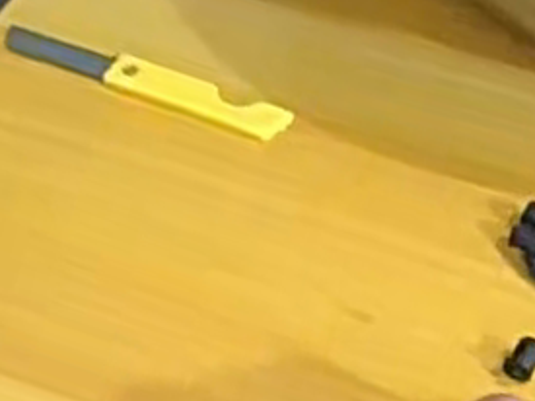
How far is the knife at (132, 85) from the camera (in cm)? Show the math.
Edges: (5, 32), (287, 130)
Real size across the line of sight: about 11.2 cm
Size in the image = sqrt((287 - 5)^2 + (130 - 32)^2) = 299 px
Focal length: about 1360 px
Distance = focal length * real size / size in the image = 1360 * 11.2 / 299 = 50.9 cm
